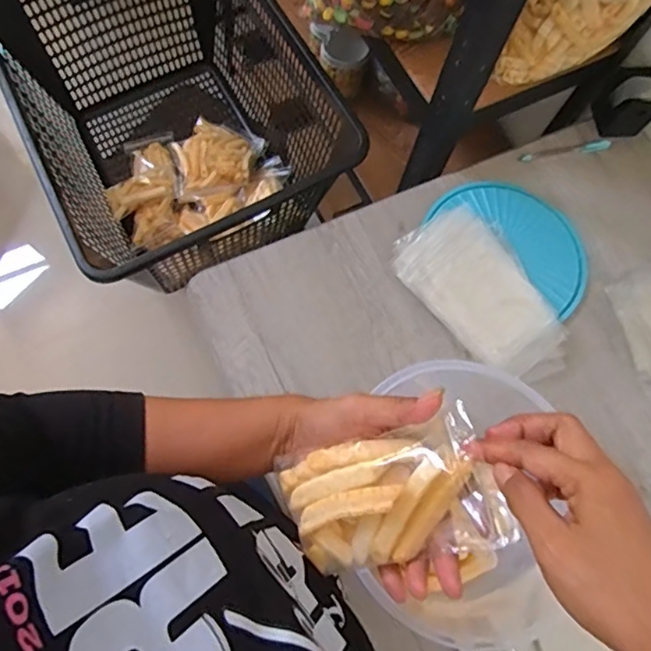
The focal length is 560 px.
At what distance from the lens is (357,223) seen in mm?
757

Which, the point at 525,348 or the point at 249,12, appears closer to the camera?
the point at 525,348

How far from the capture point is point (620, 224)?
0.77 m

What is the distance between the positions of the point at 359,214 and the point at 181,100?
608mm

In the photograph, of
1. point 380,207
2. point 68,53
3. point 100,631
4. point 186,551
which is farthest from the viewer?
point 68,53

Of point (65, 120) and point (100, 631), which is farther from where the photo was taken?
point (65, 120)

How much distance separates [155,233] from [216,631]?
0.79 meters

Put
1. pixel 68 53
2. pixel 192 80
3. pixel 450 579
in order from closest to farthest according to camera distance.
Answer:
pixel 450 579 < pixel 68 53 < pixel 192 80

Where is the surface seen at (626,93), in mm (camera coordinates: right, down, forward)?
(405, -317, 749)

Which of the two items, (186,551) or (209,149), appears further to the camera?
(209,149)

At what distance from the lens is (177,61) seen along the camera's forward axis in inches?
43.02

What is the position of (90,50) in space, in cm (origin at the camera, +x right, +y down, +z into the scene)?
(-45.7, -53.6, 98.7)

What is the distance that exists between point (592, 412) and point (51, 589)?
24.92 inches

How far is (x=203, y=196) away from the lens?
960 millimetres

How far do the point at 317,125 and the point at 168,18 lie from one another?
0.37m

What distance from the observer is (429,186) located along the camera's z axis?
2.555ft

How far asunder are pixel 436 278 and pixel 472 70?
247mm

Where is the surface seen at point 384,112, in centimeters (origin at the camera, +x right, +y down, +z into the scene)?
(11.8, -43.0, 108.0)

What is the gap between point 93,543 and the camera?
25.3cm

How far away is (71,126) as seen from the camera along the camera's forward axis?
102.1cm

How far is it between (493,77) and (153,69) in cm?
73.1

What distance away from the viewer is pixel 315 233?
74.2 centimetres

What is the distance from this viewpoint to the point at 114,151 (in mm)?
1092
